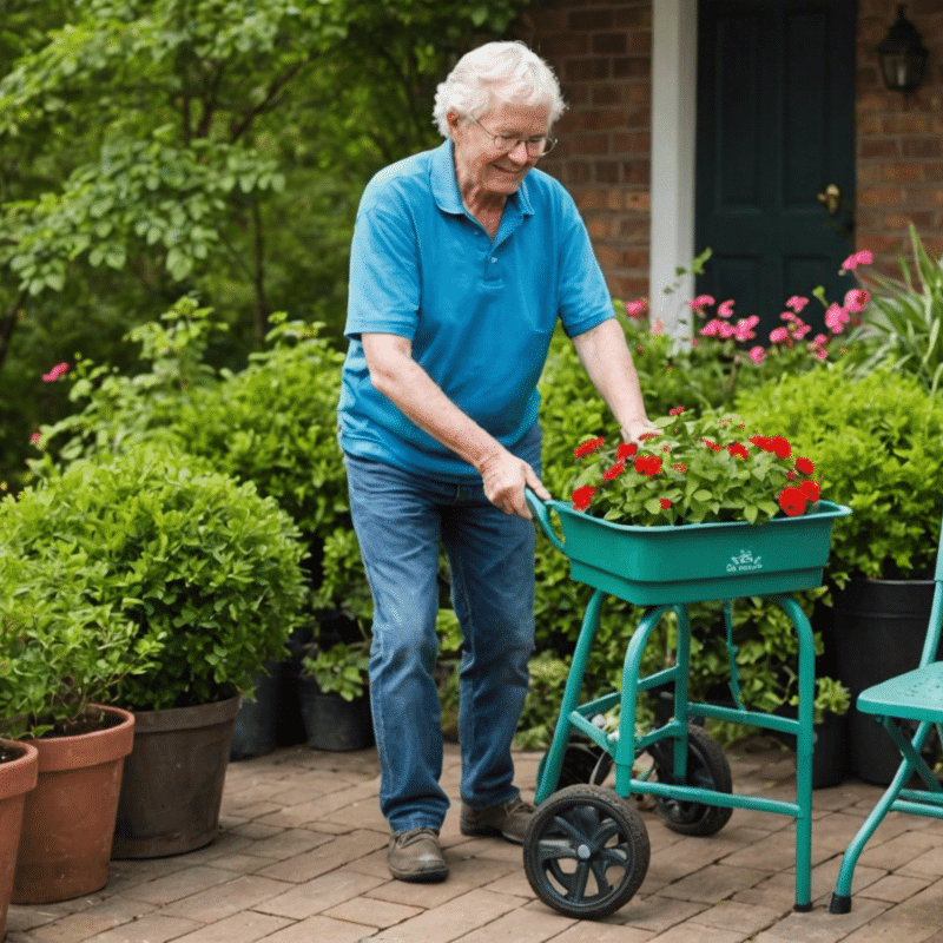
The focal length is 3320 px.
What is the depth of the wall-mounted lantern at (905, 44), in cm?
1343.0
